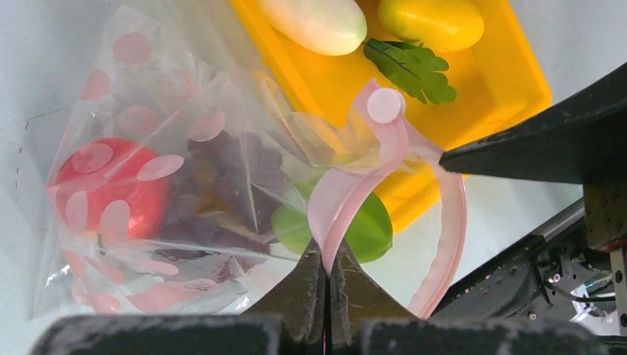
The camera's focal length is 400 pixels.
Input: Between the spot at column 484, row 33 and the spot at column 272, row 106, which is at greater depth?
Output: spot at column 484, row 33
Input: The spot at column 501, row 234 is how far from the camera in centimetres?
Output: 46.5
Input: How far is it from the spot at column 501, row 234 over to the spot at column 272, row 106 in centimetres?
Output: 31.1
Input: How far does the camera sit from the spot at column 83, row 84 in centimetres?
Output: 32.9
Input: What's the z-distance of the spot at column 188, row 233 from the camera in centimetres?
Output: 29.5
